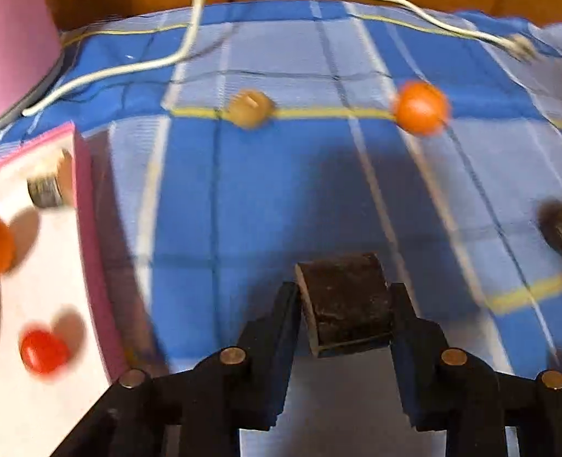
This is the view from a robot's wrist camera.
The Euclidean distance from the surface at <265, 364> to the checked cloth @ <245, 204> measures 119 millimetres.
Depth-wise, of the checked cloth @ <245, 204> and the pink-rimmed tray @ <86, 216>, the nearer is the pink-rimmed tray.
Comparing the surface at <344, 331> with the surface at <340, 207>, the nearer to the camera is the surface at <344, 331>.
